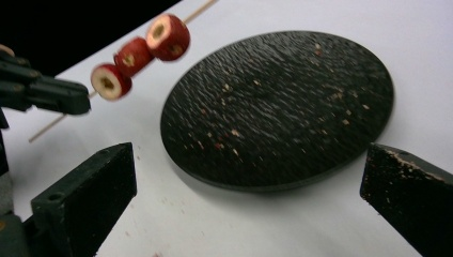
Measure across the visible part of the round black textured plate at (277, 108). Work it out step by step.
Actual size ≈ 20.0 cm
Opposite edges: (160, 126), (393, 95)
Size in pixels = √((393 - 160)² + (126 - 95)²) = 235 px
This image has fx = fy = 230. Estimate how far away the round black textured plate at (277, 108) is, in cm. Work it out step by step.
Depth = focal length × actual size / size in pixels = 230 × 20.0 / 235 = 19.6 cm
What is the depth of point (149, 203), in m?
0.20
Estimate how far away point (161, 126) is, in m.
0.23
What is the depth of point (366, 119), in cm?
17.3
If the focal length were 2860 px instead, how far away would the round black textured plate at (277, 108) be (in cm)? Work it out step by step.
Depth = focal length × actual size / size in pixels = 2860 × 20.0 / 235 = 243.4 cm
